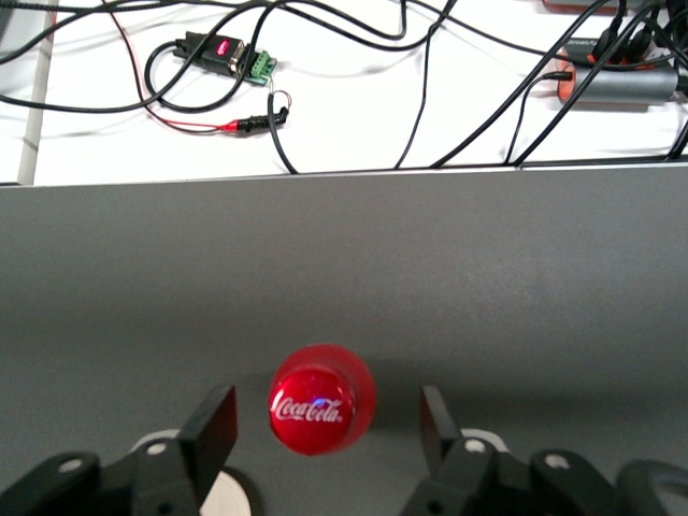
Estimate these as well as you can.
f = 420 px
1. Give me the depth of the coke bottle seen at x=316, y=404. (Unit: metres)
0.148 m
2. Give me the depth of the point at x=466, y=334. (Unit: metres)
0.316 m
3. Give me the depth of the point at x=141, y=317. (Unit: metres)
0.312 m
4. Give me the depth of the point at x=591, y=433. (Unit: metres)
0.299 m
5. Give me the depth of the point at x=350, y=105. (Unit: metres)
0.372 m
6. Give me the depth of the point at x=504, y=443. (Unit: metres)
0.293 m
